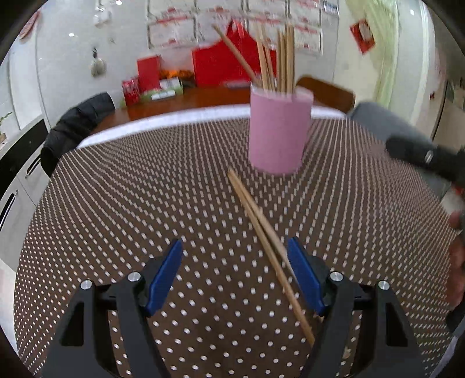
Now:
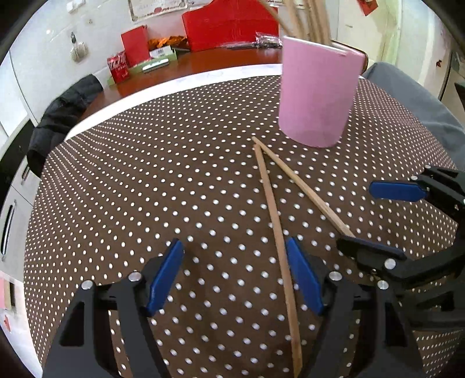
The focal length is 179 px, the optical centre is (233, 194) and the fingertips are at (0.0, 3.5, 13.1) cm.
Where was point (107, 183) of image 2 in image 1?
[111, 195]
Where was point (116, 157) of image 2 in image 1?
[119, 174]
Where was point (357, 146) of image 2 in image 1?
[312, 174]
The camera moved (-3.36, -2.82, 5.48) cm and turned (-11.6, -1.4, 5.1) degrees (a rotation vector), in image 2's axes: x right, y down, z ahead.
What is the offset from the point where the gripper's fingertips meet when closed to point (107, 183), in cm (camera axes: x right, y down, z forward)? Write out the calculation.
In image 1: (111, 195)
Lens distortion: too large to triangulate
Depth ≈ 16.6 cm
Right of the camera ≈ -14.2 cm
Down from the camera ≈ -1.2 cm
From the fingertips = (right, down, depth) - fingertips = (-14.2, -1.2, 16.6) - (0.0, 3.5, 13.1) = (-14.2, -4.7, 3.5) cm
Between the fingers? no
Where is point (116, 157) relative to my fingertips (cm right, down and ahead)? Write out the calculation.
In image 1: (119, 174)
Lens distortion: too large to triangulate
Depth ≈ 18.9 cm
Right of the camera ≈ -15.0 cm
Down from the camera ≈ -4.8 cm
From the fingertips = (right, down, depth) - fingertips = (-15.0, -4.8, 18.9) - (0.0, 3.5, 13.1) = (-15.0, -8.3, 5.8) cm
Between the fingers? no
